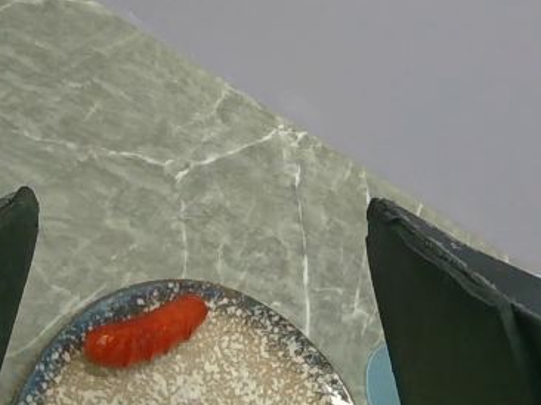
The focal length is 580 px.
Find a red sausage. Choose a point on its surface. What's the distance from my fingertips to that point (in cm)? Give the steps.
Where the fingertips would meet: at (199, 208), depth ≈ 14.9 cm
Red sausage: at (121, 343), depth ≈ 35.4 cm
Forward = object depth - fingertip depth = 35.4 - 14.9 = 20.5 cm
Right of the fingertips ≈ -5.6 cm
Down from the fingertips ≈ 10.7 cm
Total distance = √(forward² + right² + down²) = √(20.5² + (-5.6)² + 10.7²) = 23.8 cm
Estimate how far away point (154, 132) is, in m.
0.53
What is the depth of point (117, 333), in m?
0.35
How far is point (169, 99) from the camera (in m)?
0.56
